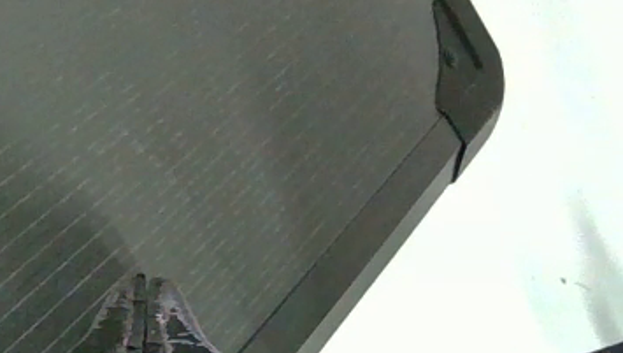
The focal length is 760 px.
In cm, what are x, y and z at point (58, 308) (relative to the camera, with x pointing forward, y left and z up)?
(13.7, 4.8, -2.5)

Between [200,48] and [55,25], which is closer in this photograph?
[55,25]

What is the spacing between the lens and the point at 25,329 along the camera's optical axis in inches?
5.13

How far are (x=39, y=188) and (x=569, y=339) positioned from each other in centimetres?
35.5

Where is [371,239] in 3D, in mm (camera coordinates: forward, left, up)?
(202, -14, -16)

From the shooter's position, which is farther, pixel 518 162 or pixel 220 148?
pixel 518 162

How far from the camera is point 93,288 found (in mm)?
144

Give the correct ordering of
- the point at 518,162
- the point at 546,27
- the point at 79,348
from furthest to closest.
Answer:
the point at 546,27, the point at 518,162, the point at 79,348

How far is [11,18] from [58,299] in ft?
0.187

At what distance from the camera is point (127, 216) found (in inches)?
6.05

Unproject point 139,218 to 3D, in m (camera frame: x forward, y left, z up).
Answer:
(0.156, 0.036, -0.009)

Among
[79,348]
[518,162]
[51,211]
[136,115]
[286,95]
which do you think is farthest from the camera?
[518,162]

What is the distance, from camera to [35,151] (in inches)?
5.54

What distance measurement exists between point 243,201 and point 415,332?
196 millimetres

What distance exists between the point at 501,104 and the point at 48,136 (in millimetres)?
161

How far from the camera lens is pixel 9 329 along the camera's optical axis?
0.421 feet

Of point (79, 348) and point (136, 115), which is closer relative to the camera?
point (79, 348)

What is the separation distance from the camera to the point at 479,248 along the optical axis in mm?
395

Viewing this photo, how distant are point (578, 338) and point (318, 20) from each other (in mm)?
297

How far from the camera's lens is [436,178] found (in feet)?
0.750

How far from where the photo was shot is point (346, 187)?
0.655 feet

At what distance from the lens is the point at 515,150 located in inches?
17.16
